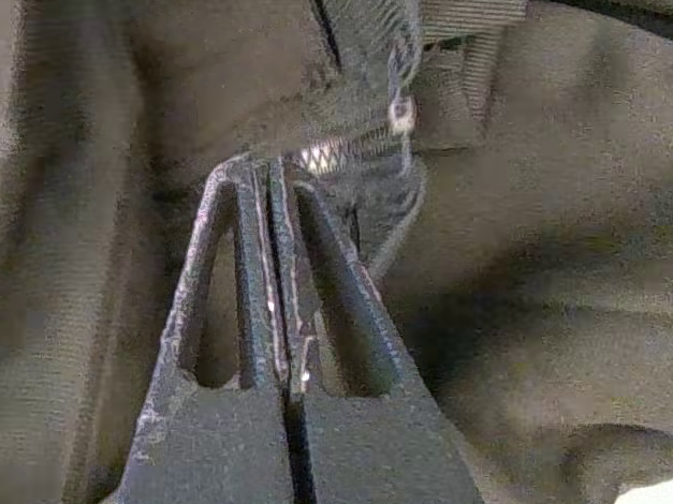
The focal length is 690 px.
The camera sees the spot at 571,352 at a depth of 21.9 cm.
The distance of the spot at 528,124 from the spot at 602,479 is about 10.9 cm.
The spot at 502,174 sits 23.8 cm from the camera.
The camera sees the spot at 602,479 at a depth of 22.6 cm.
